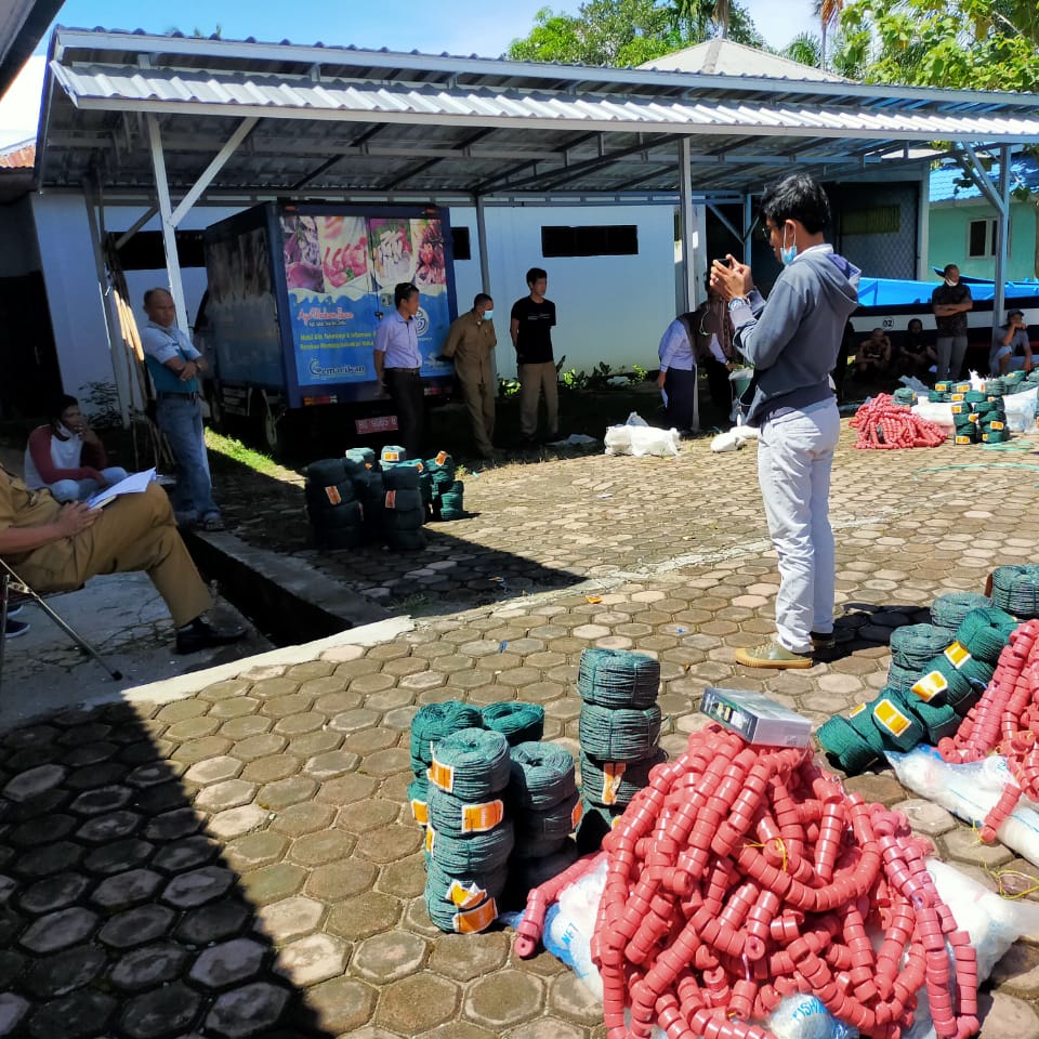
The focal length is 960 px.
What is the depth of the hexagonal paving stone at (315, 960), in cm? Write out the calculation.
Opposite edges: (280, 970), (346, 945)
Actual span ≈ 19.3 cm
Apparent span = √((346 − 280)² + (970 − 945)²) = 71 px
Depth = focal length × actual span ÷ apparent span = 960 × 19.3 ÷ 71 = 261.0 cm
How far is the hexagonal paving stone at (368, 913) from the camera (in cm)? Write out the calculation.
Opposite edges: (327, 929), (401, 902)
Actual span ≈ 23.2 cm
Apparent span = √((401 − 327)² + (929 − 902)²) = 79 px
Depth = focal length × actual span ÷ apparent span = 960 × 23.2 ÷ 79 = 281.9 cm
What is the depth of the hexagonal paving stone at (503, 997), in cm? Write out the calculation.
Opposite edges: (464, 1008), (543, 988)
Actual span ≈ 20.8 cm
Apparent span = √((543 − 464)² + (1008 − 988)²) = 81 px
Depth = focal length × actual span ÷ apparent span = 960 × 20.8 ÷ 81 = 246.5 cm
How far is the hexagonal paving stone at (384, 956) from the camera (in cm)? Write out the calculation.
Opposite edges: (353, 967), (426, 943)
Actual span ≈ 21.0 cm
Apparent span = √((426 − 353)² + (967 − 943)²) = 77 px
Depth = focal length × actual span ÷ apparent span = 960 × 21.0 ÷ 77 = 261.8 cm
